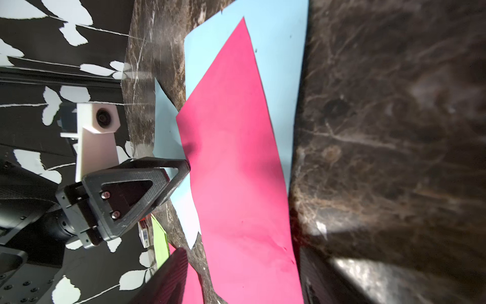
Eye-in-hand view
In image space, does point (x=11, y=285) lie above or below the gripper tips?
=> below
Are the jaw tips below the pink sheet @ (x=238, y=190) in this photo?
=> yes
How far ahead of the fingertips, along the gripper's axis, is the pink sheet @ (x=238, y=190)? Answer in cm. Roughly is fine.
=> 5
